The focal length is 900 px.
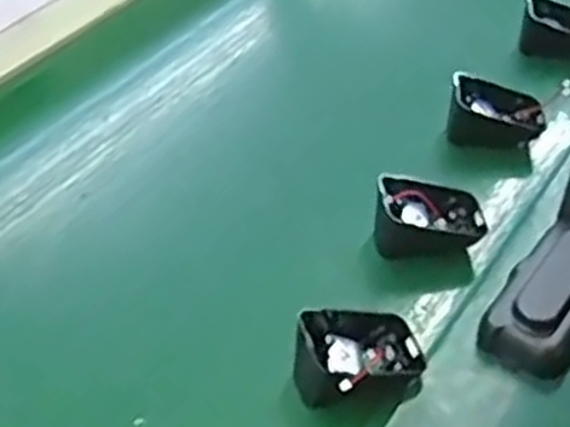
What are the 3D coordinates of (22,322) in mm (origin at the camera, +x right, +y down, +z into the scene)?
(-204, 84, 708)

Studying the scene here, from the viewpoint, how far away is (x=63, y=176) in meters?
0.625

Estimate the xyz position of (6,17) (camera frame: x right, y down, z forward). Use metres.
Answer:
(-0.240, -0.169, 0.770)

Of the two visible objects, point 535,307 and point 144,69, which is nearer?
point 535,307

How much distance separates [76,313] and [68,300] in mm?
14

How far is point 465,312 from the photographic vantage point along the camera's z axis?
52.8 cm

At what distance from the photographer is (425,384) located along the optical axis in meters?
0.487

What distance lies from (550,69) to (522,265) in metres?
0.260

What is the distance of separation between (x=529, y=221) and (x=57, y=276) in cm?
36.6

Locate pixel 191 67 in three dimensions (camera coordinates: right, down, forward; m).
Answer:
(-0.075, -0.118, 0.715)

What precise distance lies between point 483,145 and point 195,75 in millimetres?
231

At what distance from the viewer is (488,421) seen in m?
0.472

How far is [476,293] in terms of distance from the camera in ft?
1.779

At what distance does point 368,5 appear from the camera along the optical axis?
82.0 centimetres

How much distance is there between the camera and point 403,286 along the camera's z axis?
0.575 m

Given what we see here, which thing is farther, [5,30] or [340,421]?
[5,30]

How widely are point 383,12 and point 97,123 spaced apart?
30.2 cm

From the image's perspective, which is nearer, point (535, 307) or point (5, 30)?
point (535, 307)

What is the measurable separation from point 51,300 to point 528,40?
1.436ft

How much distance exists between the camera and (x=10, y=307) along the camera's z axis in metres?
0.701

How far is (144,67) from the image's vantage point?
0.721m
